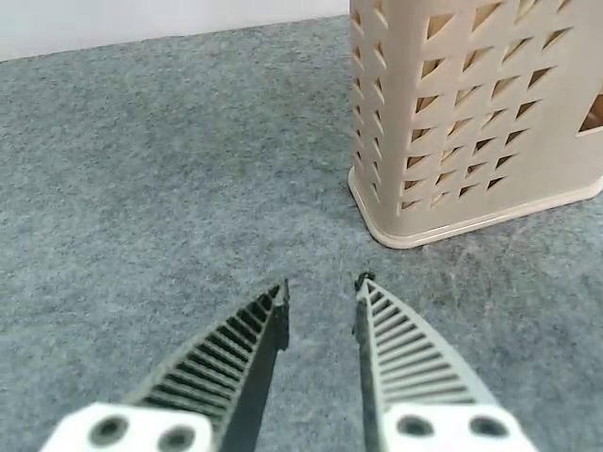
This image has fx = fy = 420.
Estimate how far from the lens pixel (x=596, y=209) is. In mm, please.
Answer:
241 millimeters
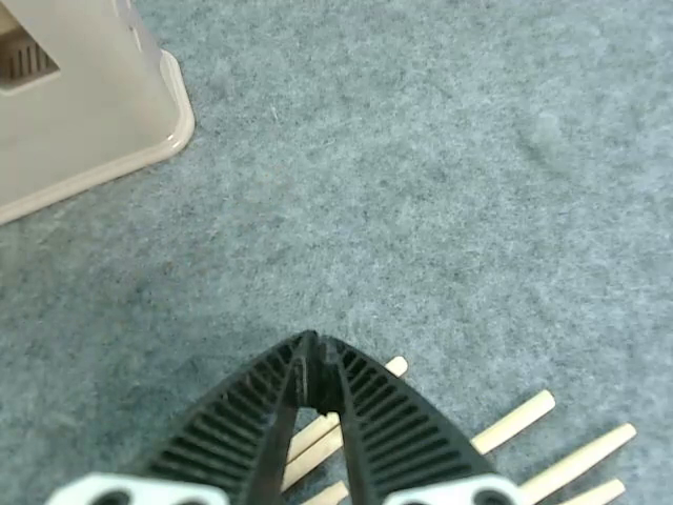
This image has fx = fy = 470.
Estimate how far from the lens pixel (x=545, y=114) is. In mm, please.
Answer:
195 millimeters
